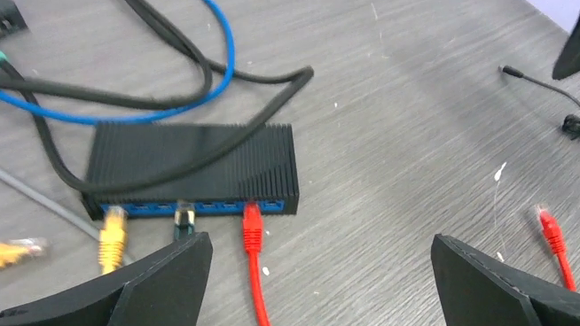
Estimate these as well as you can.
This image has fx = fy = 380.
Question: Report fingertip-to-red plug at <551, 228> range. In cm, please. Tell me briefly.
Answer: About 25 cm straight-line.

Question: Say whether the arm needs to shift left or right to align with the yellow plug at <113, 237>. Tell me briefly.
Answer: Left, that's it.

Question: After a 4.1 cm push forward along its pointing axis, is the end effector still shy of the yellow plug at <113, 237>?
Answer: Yes.

